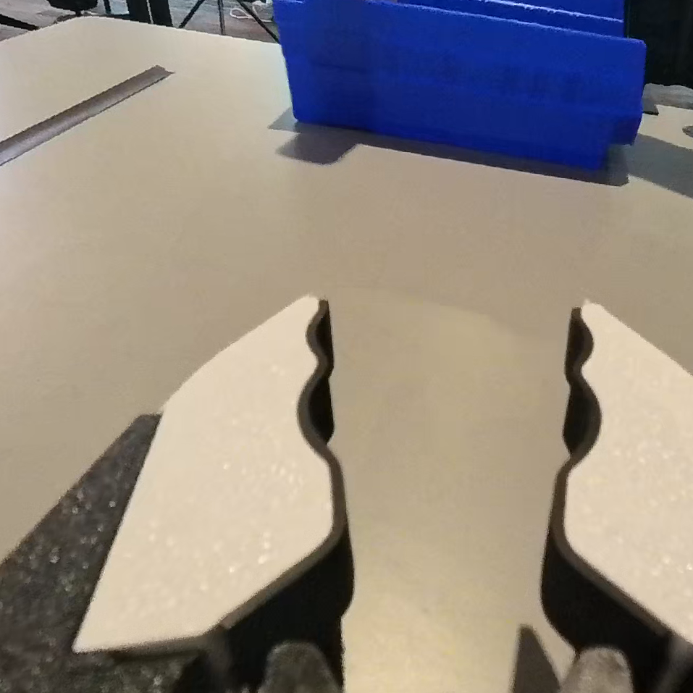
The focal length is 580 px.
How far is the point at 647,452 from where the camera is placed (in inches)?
3.11

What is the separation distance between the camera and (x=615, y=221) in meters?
0.392

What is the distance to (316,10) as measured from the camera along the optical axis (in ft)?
1.453

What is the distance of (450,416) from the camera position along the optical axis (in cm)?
25.5

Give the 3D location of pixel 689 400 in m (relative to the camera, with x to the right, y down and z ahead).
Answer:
(0.057, 0.009, 0.087)

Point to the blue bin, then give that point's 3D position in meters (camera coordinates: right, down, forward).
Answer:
[468,77], at (0.098, -0.206, 0.436)

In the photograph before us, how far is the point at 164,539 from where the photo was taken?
0.077 meters

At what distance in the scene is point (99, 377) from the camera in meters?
0.281

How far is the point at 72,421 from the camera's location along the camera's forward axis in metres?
0.261

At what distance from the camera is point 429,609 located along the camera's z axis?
0.625 ft
